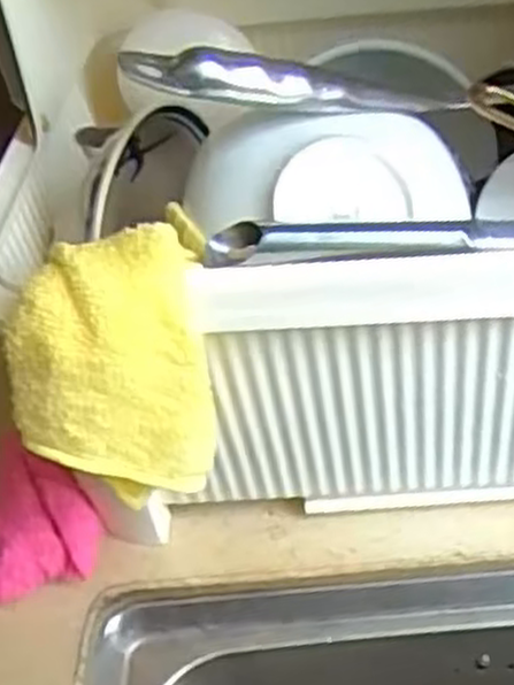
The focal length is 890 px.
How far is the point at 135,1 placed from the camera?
1.794ft

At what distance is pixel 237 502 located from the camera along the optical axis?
50.3 cm

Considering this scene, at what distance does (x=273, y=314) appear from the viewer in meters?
0.377

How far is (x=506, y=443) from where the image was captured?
1.455 ft

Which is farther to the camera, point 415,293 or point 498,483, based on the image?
point 498,483

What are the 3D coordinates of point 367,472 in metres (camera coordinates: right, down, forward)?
(0.059, 0.070, 0.468)

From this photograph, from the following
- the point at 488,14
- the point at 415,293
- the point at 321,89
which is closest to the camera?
the point at 415,293

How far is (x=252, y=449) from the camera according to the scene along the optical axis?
0.459m

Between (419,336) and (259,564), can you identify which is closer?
(419,336)

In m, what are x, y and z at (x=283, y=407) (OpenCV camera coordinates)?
(0.013, 0.032, 0.428)

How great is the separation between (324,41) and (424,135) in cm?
17.0

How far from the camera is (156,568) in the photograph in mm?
499

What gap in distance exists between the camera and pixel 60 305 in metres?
0.371

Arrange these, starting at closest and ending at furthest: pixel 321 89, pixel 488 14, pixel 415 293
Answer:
pixel 415 293 < pixel 321 89 < pixel 488 14

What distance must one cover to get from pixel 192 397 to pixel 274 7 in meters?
0.290

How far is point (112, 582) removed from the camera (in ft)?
1.638

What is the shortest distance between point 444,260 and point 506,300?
0.035 metres

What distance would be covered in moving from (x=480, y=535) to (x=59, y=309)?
0.255 metres

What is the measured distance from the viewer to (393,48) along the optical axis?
0.556 meters

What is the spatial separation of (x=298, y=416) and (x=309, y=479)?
58 mm

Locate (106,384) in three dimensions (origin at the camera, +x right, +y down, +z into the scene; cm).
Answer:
(-6.1, 1.8, 37.7)

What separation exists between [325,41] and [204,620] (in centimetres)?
36.5
